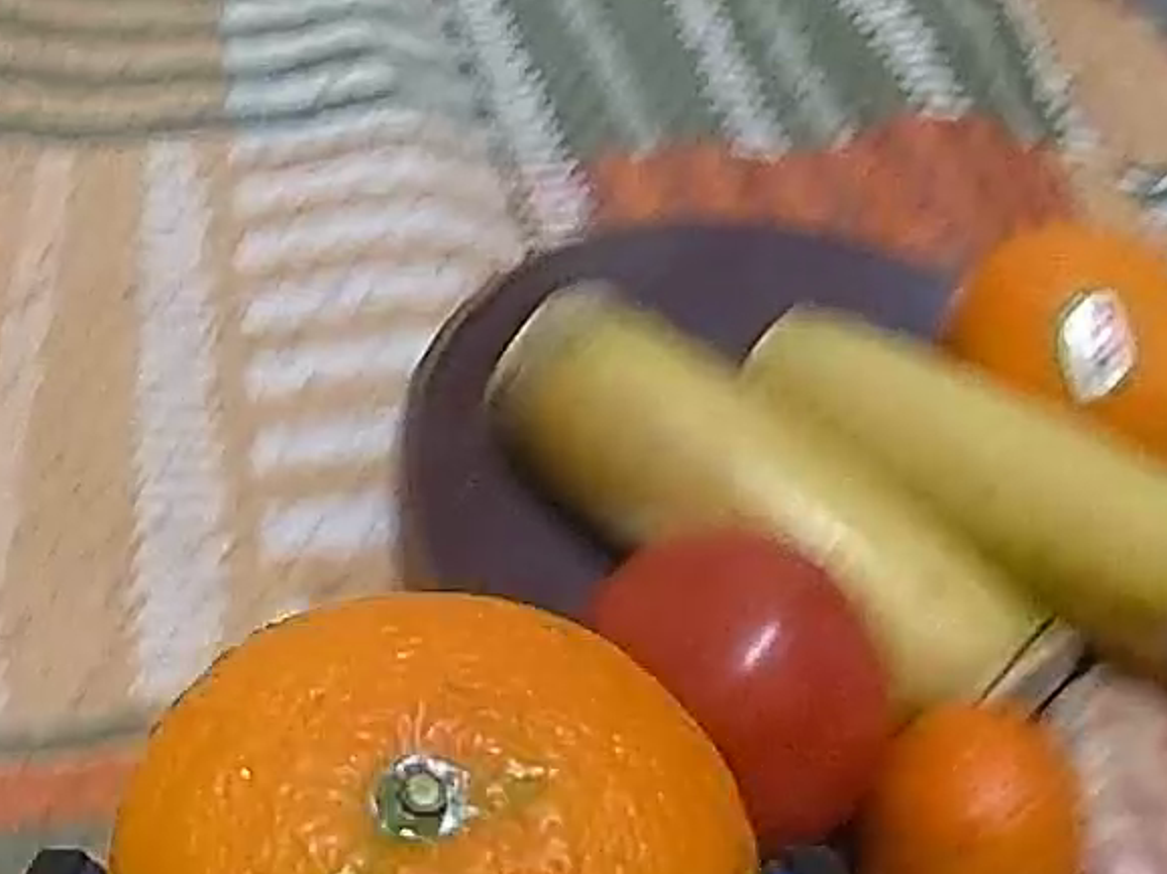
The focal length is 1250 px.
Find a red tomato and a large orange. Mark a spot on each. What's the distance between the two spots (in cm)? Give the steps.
Red tomato: at (746, 632), depth ≈ 16.7 cm
Large orange: at (433, 870), depth ≈ 9.6 cm
Gap in the image plane ≈ 4.5 cm
Depth gap = 16.7 - 9.6 = 7.1 cm
Straight-line distance = √(gap in the image plane² + depth gap²) = √(4.5² + 7.1²) = 8.4 cm
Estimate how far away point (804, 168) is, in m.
0.34
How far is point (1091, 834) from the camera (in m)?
0.17
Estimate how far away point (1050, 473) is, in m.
0.20
